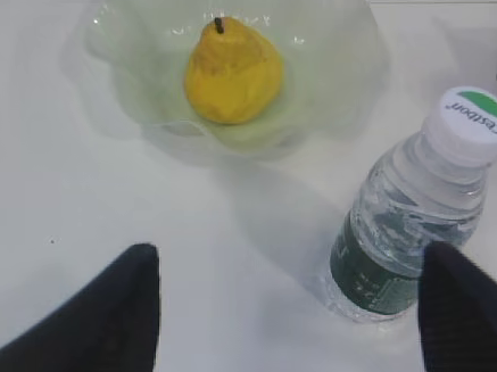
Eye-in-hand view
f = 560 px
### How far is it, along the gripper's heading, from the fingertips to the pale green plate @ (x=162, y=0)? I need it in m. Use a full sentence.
Depth-wise, along the approach, the pale green plate @ (x=162, y=0) lies in front of the fingers by 0.359 metres.

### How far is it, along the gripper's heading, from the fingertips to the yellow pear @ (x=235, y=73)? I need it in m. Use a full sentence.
Depth-wise, along the approach, the yellow pear @ (x=235, y=73) lies in front of the fingers by 0.269 metres.

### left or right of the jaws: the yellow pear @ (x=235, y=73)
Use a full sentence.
Relative to my fingers, the yellow pear @ (x=235, y=73) is on my left.

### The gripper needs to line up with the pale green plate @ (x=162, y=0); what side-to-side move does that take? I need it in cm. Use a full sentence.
The left-right offset of the pale green plate @ (x=162, y=0) with respect to the end effector is 10.0 centimetres to the left.

